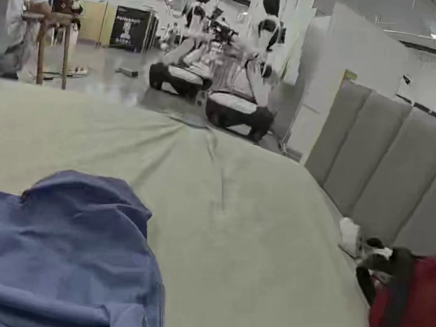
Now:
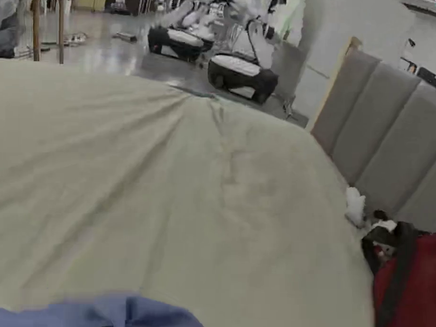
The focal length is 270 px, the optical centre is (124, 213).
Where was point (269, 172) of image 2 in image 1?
[261, 200]
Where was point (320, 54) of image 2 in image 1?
[315, 91]
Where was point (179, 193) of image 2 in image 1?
[169, 215]
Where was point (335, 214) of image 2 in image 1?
[329, 244]
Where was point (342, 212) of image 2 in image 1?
[336, 242]
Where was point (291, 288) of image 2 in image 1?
[283, 313]
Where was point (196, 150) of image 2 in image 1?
[188, 176]
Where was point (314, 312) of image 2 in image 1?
out of view
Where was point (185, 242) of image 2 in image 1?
[173, 263]
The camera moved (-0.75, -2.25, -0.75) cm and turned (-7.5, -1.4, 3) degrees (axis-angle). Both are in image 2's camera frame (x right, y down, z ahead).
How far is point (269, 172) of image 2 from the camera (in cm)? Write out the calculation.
Same point in image 1: (261, 200)
Lens distortion: too large to triangulate
Depth by eye ≈ 50.3 cm
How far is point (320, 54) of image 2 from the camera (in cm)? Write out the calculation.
Same point in image 1: (315, 91)
Lens distortion: too large to triangulate
Depth by eye ≈ 188.6 cm
